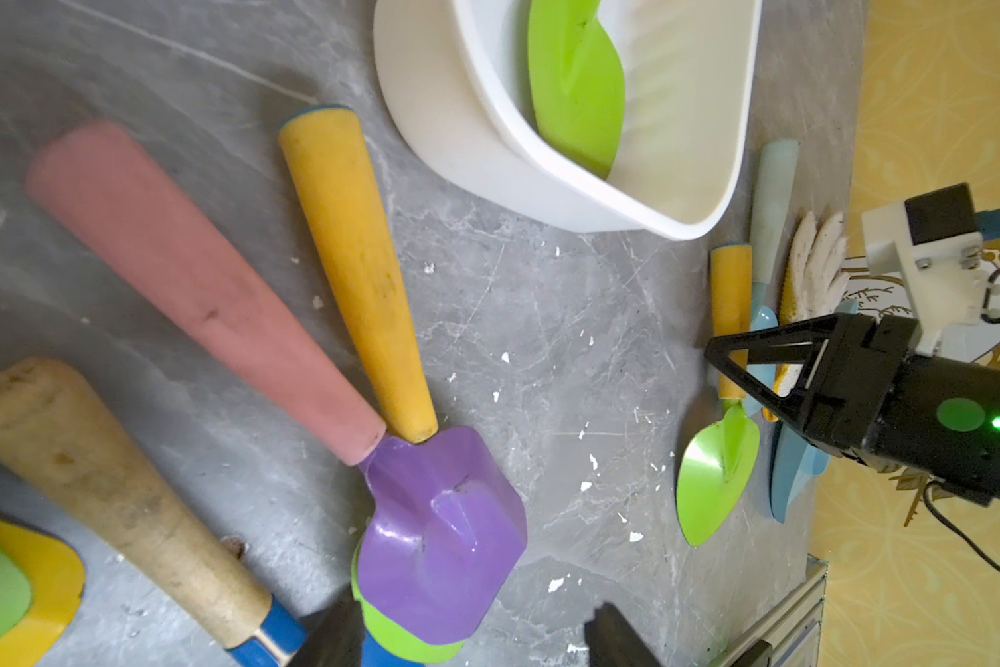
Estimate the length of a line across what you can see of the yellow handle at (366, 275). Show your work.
Actual size ≈ 2.2 cm
Edge pixels: (331, 288), (399, 264)
Apparent size = √((399 - 331)² + (288 - 264)²) = 72 px
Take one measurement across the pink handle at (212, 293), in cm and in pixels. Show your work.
Actual size ≈ 2.2 cm
Edge pixels: (182, 328), (242, 259)
Apparent size = √((242 - 182)² + (328 - 259)²) = 91 px
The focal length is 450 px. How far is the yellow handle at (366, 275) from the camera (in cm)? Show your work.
Distance = focal length × actual size / apparent size = 450 × 2.2 / 72 = 13.8 cm
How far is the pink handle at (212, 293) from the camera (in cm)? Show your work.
Distance = focal length × actual size / apparent size = 450 × 2.2 / 91 = 10.9 cm
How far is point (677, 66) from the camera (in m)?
0.219
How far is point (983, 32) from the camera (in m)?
0.470
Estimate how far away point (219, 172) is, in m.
0.135
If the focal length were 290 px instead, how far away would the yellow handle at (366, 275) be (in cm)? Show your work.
Distance = focal length × actual size / apparent size = 290 × 2.2 / 72 = 8.9 cm
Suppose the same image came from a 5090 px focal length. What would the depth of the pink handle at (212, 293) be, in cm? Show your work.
Distance = focal length × actual size / apparent size = 5090 × 2.2 / 91 = 123.1 cm
